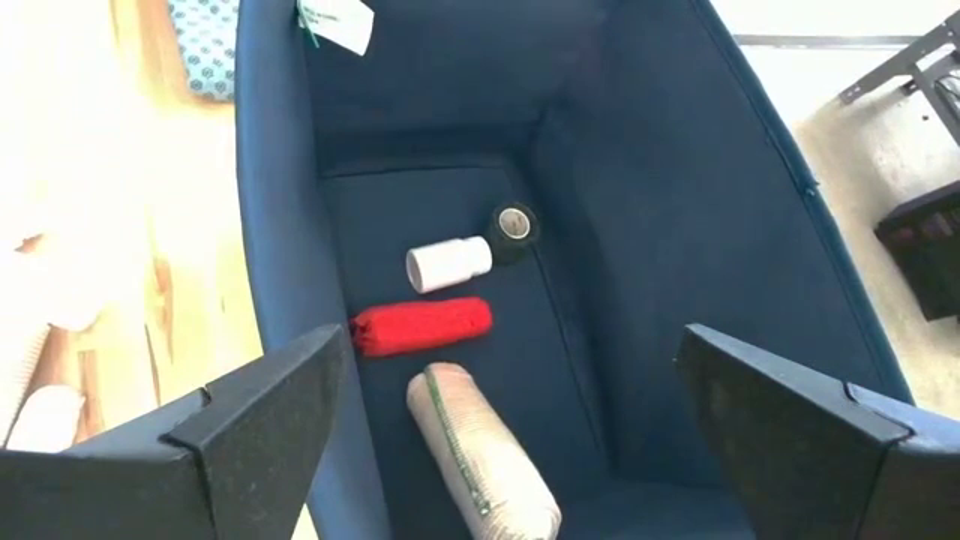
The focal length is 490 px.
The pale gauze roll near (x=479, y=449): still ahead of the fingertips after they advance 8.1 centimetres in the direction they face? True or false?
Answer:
True
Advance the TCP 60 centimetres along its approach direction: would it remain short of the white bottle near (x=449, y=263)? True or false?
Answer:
False
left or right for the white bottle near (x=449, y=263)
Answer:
Left
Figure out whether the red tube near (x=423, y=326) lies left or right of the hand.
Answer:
Left
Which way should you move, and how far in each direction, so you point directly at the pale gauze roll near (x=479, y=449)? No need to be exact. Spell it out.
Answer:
One centimetre left; seventeen centimetres down
